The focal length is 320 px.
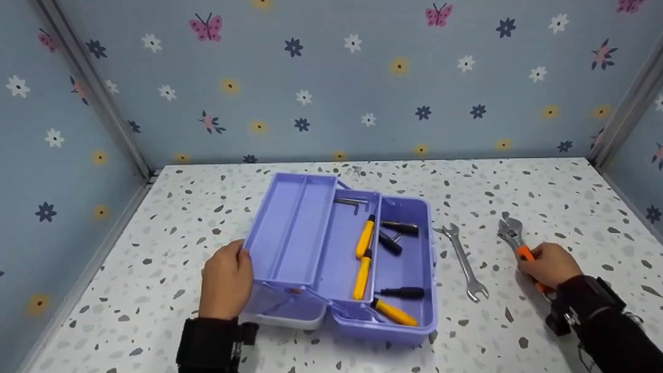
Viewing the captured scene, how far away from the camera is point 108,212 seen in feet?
2.564

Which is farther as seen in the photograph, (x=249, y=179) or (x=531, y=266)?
(x=249, y=179)

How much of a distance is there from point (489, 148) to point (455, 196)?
0.641 ft

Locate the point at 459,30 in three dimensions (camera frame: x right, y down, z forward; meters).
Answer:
(0.263, -0.320, 0.648)

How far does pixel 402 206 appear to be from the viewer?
2.107 feet

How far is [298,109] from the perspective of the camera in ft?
2.541

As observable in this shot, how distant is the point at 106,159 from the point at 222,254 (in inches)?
20.46

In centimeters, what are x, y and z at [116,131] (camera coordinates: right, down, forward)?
(-50.8, -13.0, 79.5)

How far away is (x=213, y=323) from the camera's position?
15.84 inches

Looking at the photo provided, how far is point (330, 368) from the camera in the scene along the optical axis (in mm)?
488

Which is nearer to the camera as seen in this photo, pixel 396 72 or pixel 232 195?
pixel 396 72

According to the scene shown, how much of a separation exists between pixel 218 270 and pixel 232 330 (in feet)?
0.251

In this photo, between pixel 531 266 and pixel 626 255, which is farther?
pixel 626 255

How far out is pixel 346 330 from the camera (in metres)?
0.524

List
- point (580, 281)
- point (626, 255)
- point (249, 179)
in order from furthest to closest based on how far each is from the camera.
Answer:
point (249, 179)
point (626, 255)
point (580, 281)

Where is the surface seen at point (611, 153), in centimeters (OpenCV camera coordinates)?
(71.8, -8.3, 79.1)

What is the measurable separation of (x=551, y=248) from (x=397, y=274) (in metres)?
0.260

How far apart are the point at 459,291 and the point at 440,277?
40mm

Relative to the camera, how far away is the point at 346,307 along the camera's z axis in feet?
1.542

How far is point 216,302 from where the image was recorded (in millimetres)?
413

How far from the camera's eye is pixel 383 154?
2.772 ft

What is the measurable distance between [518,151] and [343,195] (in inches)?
20.37

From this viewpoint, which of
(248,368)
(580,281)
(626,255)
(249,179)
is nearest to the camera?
(580,281)
